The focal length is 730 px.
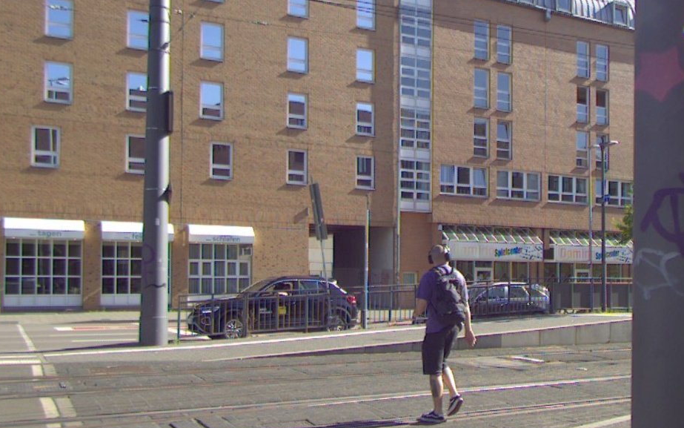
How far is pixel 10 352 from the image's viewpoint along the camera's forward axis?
12865 millimetres

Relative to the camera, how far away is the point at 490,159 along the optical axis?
42.7 m

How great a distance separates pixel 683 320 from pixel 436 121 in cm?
3876

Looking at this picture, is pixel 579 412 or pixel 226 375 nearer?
pixel 579 412

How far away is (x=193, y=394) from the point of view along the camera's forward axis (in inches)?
333

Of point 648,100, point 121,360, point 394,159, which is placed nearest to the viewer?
point 648,100

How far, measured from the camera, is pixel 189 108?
3567 cm

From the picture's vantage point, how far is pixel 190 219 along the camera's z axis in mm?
35285

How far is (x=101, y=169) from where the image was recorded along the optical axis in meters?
33.8

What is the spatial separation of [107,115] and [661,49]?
109ft

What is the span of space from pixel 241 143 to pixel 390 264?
399 inches

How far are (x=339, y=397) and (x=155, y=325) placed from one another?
7.57m

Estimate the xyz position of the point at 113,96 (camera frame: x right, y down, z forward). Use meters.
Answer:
(-10.26, -5.08, 34.25)

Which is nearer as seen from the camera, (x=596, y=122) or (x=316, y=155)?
(x=316, y=155)

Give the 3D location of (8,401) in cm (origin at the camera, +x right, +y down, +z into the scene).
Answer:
(-360, 196, 806)

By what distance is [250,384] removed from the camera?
9.09 m

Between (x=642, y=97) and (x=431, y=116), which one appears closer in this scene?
(x=642, y=97)

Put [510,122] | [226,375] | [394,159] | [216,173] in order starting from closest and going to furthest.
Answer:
[226,375] → [216,173] → [394,159] → [510,122]

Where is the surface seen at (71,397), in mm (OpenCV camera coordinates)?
(-3017, 1979, 8293)

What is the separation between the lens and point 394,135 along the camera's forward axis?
132 ft

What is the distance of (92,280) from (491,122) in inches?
928

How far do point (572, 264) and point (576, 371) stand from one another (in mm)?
37497

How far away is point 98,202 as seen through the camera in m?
33.7
